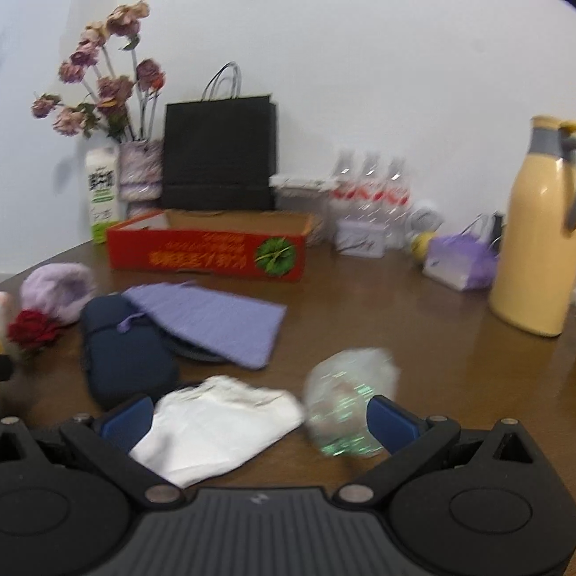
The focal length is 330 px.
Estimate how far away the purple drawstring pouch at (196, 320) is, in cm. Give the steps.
Physical span ≈ 13.0 cm
Opposite edges: (136, 306), (275, 339)
Span in the image = √((275 − 136)² + (339 − 306)²) = 143 px
Distance from the camera = focal length × physical span ÷ span in the image = 330 × 13.0 ÷ 143 = 30.0 cm
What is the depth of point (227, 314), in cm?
32.1
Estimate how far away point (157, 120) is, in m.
0.72
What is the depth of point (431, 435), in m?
0.07
